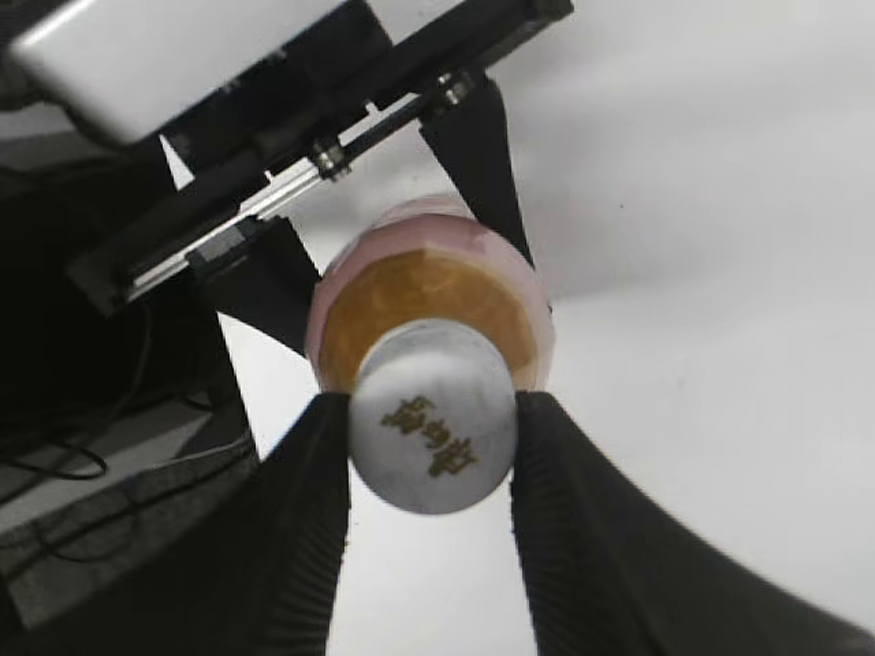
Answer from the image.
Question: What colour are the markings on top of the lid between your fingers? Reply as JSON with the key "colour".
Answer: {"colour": "gold"}

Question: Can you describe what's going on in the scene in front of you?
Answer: My dark ridged fingers are at the lid of a small jar-like container, above a pale surface. Another black two-fingered gripper is holding the container's body from the other side. Dark areas and some cables are visible off to the left.

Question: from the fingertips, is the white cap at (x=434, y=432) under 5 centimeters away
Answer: yes

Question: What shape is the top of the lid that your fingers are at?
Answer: It is round.

